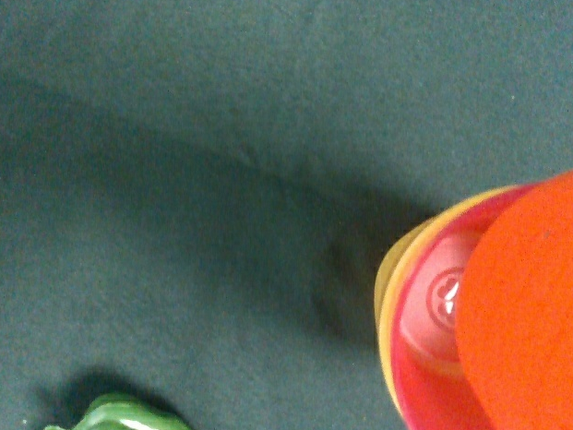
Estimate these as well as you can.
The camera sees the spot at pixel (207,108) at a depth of 22.6 centimetres.
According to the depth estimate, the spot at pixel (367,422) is 22.3 centimetres from the camera.
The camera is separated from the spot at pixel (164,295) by 22.5 centimetres.
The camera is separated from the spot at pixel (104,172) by 22.7 centimetres.
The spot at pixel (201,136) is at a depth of 22.6 centimetres.
